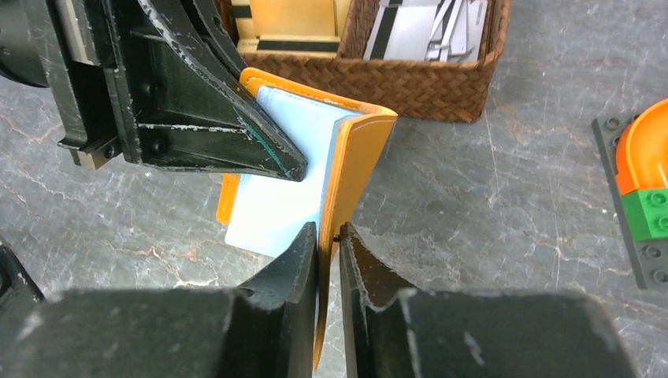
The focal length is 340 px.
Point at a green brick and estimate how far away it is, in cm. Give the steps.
Location: (646, 202)
Endpoints: (645, 190), (645, 240)
Apparent size = 240 − 190 = 50 px
Actual size ≈ 3.3 cm
Depth = focal length × actual size / apparent size = 340 × 3.3 / 50 = 22.4 cm
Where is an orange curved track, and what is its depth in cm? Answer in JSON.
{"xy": [643, 142], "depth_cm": 23.2}
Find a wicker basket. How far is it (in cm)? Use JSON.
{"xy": [428, 90], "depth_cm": 25.4}
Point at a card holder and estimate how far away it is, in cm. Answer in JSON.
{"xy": [365, 129], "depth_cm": 13.0}
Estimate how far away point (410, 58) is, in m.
0.293
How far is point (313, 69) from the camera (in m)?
0.261
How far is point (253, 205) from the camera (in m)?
0.185
